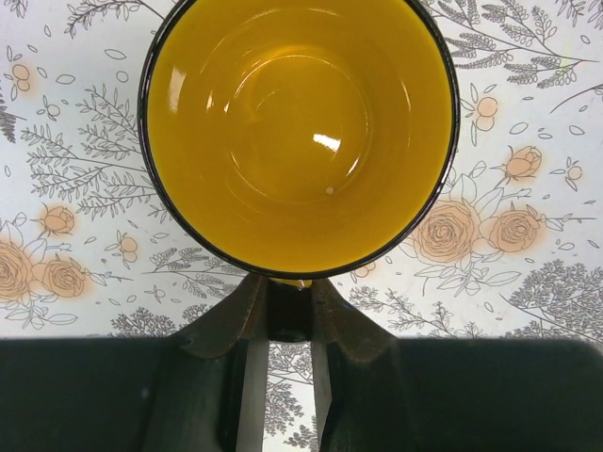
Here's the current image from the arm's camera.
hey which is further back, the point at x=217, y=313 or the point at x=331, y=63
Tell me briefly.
The point at x=331, y=63, by depth.

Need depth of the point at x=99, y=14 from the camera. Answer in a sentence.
The point at x=99, y=14 sits about 0.189 m away.

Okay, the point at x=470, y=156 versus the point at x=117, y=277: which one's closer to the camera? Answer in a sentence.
That's the point at x=470, y=156.

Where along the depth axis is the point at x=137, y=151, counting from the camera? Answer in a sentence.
I'd say 0.209 m.

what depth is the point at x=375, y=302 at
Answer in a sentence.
The point at x=375, y=302 sits about 0.233 m away.

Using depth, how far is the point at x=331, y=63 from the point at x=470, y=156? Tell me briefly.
Best guess: 0.102 m.

